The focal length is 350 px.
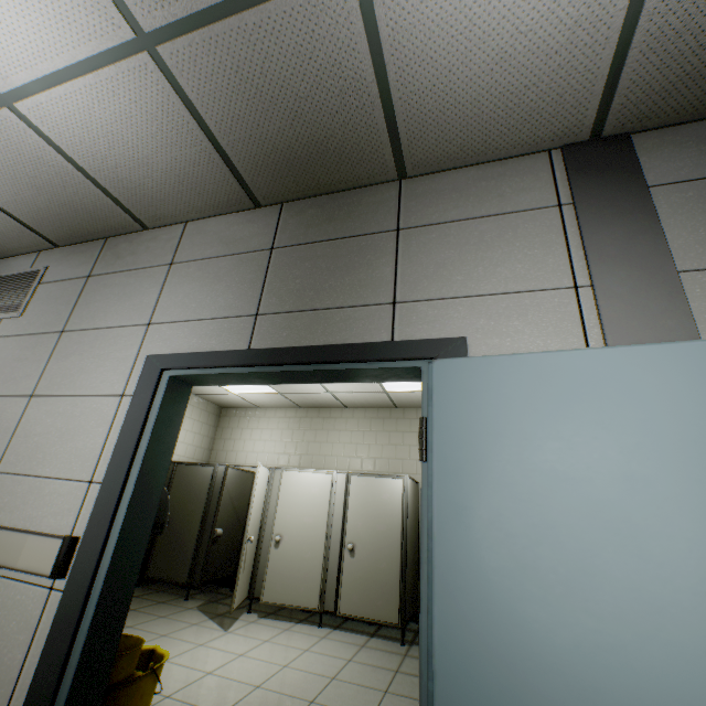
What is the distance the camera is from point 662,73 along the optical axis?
5.07 ft

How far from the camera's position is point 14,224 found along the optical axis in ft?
9.32

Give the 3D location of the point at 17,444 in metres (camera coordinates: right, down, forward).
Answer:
(-2.11, 0.57, 2.22)

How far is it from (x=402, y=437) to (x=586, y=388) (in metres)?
5.46

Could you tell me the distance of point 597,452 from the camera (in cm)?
116

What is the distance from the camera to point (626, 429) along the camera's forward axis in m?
1.16

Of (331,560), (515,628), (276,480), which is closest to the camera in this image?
(515,628)

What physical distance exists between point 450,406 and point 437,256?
33.4 inches

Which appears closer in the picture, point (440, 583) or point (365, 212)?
point (440, 583)

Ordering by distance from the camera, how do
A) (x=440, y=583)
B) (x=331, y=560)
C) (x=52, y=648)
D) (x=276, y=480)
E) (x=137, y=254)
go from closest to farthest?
(x=440, y=583) → (x=52, y=648) → (x=137, y=254) → (x=331, y=560) → (x=276, y=480)

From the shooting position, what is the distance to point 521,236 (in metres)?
1.75

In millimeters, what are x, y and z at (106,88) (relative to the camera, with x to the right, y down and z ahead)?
(-1265, -1355, 1811)

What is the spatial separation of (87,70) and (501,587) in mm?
2857

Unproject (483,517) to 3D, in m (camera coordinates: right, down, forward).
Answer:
(0.45, 0.56, 1.21)

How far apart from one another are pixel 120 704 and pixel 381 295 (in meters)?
2.76

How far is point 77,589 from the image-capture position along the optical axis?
165cm

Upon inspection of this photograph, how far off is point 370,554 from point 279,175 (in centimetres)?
469

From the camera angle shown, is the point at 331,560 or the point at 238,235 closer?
the point at 238,235

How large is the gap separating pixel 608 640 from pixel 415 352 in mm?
1117

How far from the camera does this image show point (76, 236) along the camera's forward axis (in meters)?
2.91

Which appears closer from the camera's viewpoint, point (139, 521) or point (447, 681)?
point (447, 681)

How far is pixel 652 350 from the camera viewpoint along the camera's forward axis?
1.22 meters

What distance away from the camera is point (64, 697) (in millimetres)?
1487
